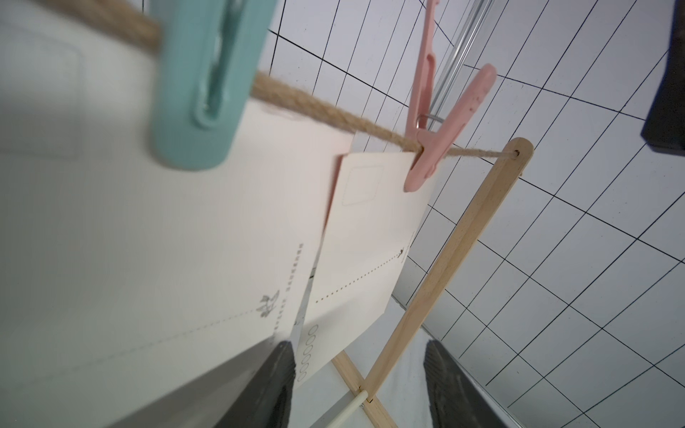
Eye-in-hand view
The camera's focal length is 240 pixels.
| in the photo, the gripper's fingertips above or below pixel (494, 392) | above |
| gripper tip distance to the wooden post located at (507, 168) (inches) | 9.8 |
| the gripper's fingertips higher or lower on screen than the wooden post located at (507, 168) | lower |
